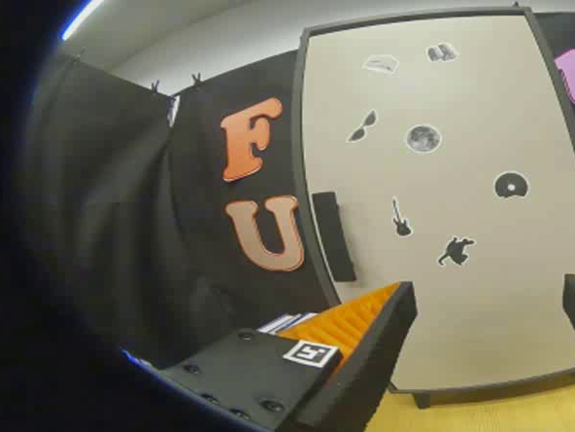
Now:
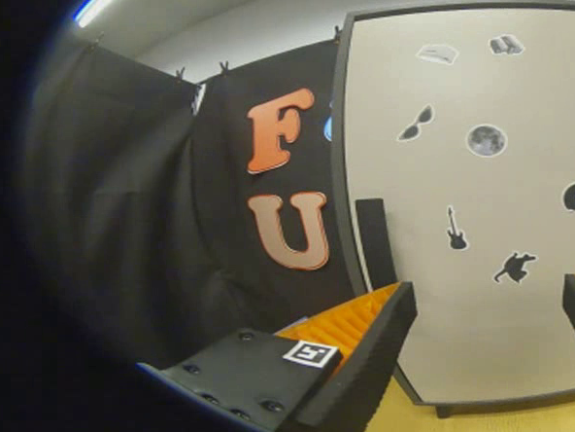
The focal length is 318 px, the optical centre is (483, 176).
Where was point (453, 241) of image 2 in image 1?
[398, 228]
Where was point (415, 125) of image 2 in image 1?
[361, 128]
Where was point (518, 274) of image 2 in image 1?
[459, 258]
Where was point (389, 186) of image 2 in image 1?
[341, 182]
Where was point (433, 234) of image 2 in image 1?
[382, 224]
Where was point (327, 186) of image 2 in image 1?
[293, 187]
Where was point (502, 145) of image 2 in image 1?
[437, 142]
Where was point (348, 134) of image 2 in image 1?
[305, 139]
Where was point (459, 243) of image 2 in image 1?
[404, 230]
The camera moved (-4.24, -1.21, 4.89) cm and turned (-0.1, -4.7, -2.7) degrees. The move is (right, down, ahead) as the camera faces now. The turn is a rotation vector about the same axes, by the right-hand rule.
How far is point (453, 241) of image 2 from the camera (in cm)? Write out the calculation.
Match in image 1: (398, 228)
Lens distortion: too large to triangulate
Depth ≈ 33.7 cm
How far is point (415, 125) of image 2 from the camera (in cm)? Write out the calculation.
Match in image 1: (361, 128)
Lens distortion: too large to triangulate
Depth ≈ 34.8 cm
